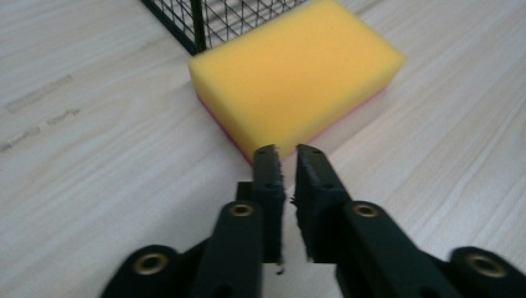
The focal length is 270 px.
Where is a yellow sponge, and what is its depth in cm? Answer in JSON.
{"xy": [287, 77], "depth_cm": 14.7}
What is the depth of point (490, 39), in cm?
21.4
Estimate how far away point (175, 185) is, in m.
0.146
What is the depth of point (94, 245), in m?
0.131
